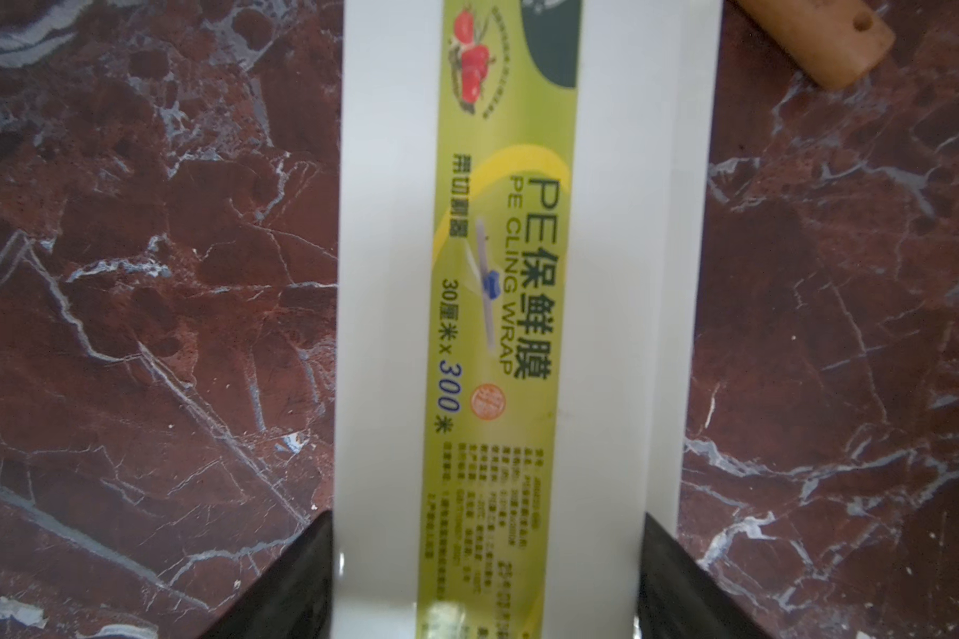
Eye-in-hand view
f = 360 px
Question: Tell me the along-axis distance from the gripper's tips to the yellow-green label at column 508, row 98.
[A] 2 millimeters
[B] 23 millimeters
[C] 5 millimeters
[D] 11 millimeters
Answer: B

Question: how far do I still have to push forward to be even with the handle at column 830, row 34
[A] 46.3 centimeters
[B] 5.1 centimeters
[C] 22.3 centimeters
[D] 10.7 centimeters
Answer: D

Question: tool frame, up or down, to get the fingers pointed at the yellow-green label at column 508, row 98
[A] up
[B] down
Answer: A

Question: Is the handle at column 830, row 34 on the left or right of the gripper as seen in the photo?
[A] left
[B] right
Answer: B

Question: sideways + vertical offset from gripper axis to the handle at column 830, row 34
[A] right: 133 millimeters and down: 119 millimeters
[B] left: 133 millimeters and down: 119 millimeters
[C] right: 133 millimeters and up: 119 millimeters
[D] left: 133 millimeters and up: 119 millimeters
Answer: C

